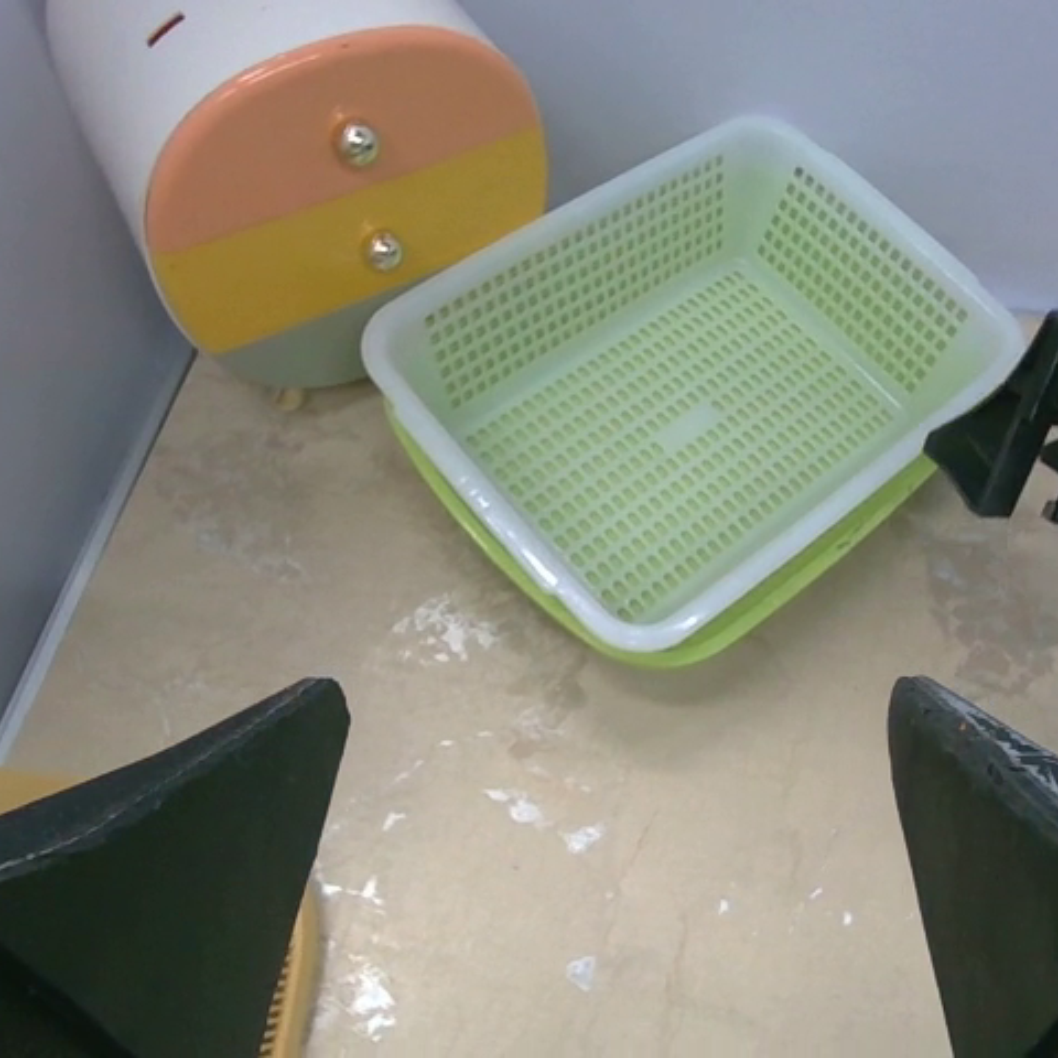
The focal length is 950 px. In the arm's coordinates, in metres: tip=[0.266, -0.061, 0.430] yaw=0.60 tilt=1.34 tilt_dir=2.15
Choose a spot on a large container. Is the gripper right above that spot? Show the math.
Large container: at (314, 131)
Spot straight below the gripper: (555, 947)
Offset right in the image ≈ -0.143 m
Offset up in the image ≈ 0.339 m
Image right, in the arm's axes = (cos(yaw), sin(yaw)) = (cos(0.60), sin(0.60)) = (0.825, 0.565)
Image up, in the arm's axes = (-sin(yaw), cos(yaw)) = (-0.565, 0.825)
Move = offset right · image right + offset up · image up = -0.143 · (0.825, 0.565) + 0.339 · (-0.565, 0.825) = (-0.310, 0.199) m
New position = tip + move = (0.266, -0.061) + (-0.310, 0.199) = (-0.044, 0.138) m
Distance to move = √((-0.310)² + 0.199²) = 0.368 m
Lined up (within 0.02 m)? 0.368 ≥ 0.02, so no
